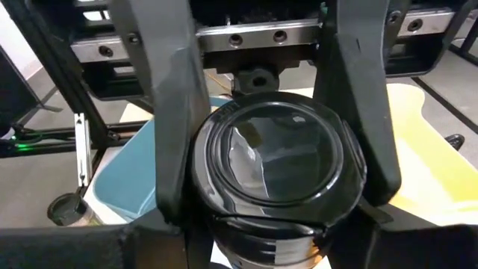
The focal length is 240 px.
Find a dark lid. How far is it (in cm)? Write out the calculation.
Location: (69, 206)
Opposite edges: (56, 198), (77, 220)
Size in pixels = √((77 − 56)² + (220 − 198)²) = 30 px
Real size ≈ 4.5 cm
Distance from the camera = focal length × real size / size in pixels = 240 × 4.5 / 30 = 36.0 cm
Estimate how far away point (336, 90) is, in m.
0.085
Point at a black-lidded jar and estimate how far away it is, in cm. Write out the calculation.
Location: (278, 167)
Opposite edges: (193, 179), (364, 181)
Size in pixels = √((364 − 193)² + (181 − 179)²) = 171 px
Real size ≈ 3.9 cm
Distance from the camera = focal length × real size / size in pixels = 240 × 3.9 / 171 = 5.5 cm
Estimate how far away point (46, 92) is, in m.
2.334
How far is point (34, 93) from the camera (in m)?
2.216
